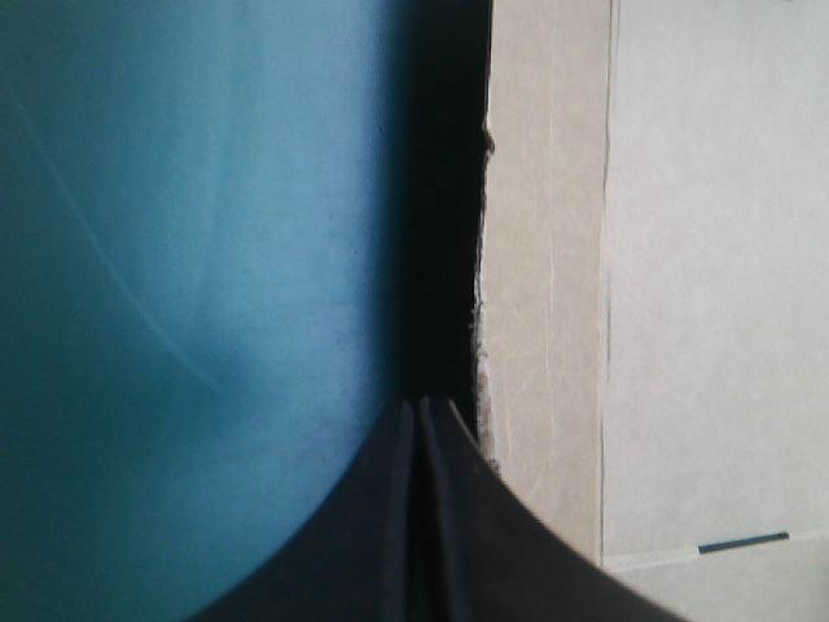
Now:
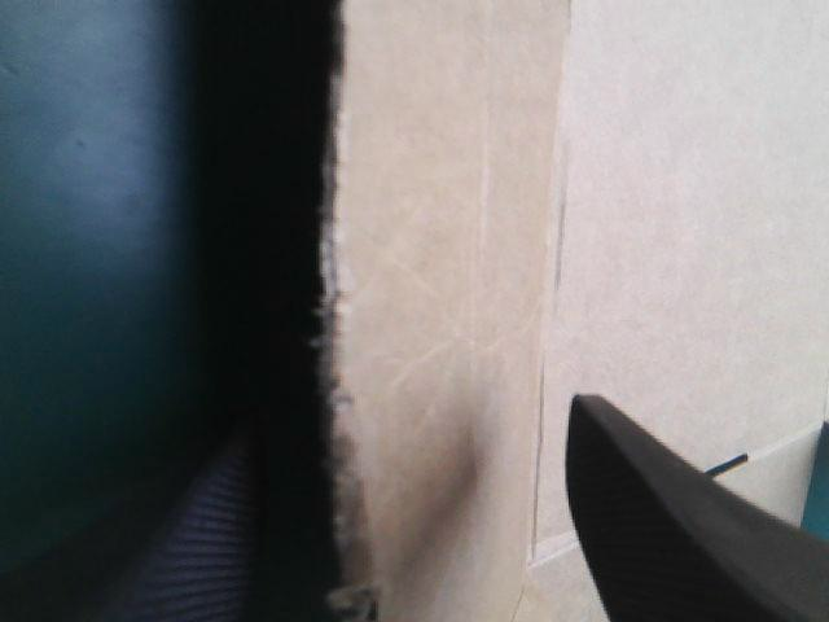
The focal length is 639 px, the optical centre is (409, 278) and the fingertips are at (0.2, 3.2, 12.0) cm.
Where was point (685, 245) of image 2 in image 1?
[706, 349]
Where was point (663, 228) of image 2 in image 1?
[687, 335]
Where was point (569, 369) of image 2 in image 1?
[622, 424]
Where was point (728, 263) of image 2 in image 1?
[745, 367]
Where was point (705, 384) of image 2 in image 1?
[738, 460]
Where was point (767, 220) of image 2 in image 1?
[776, 339]
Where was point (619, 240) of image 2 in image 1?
[652, 339]
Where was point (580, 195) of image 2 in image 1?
[620, 304]
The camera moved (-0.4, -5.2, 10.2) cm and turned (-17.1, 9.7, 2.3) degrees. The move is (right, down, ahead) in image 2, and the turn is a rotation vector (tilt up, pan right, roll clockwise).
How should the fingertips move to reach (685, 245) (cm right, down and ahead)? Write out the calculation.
Match in image 1: (706, 349)
Lens distortion: small
Without the rotation = (706, 349) rotated by (17.1, -9.7, -2.3) degrees = (584, 148)
Shift in x = 584 - 685 = -101 px
Pixels from centre = 584 - 409 = 175 px
Depth = (focal length * move right - pixels from centre * move ahead) / shift = (639 * (-0.4) - 175 * 10.2) / (-101) = (-255.6 - 1785) / (-101) = -2040.6 / (-101) = 20.2 cm
Right of the camera = (x - centre x) * depth / focal length = (685 - 409) * 20.2 / 639 = 8.7 cm
Down from the camera = (y - centre y) * depth / focal length = (245 - 278) * 20.2 / 639 = -1.0 cm
From the fingertips = (right, down, depth) - fingertips = (8.7, -1.0, 20.2) - (0.2, 3.2, 12.0) = (8.5, -4.2, 8.2) cm
Between the fingers? no
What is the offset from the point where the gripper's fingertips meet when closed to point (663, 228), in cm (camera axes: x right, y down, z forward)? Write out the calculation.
Match in image 1: (687, 335)
Lens distortion: small
Without the rotation = (687, 335) rotated by (17.1, -9.7, -2.3) degrees = (568, 135)
Shift in x = 568 - 663 = -95 px
Pixels from centre = 568 - 409 = 159 px
Depth = (focal length * move right - pixels from centre * move ahead) / shift = (639 * (-0.4) - 159 * 10.2) / (-95) = (-255.6 - 1621.8) / (-95) = -1877.4 / (-95) = 19.8 cm
Right of the camera = (x - centre x) * depth / focal length = (663 - 409) * 19.8 / 639 = 7.9 cm
Down from the camera = (y - centre y) * depth / focal length = (228 - 278) * 19.8 / 639 = -1.5 cm
From the fingertips = (right, down, depth) - fingertips = (7.9, -1.5, 19.8) - (0.2, 3.2, 12.0) = (7.7, -4.7, 7.8) cm
Between the fingers? no
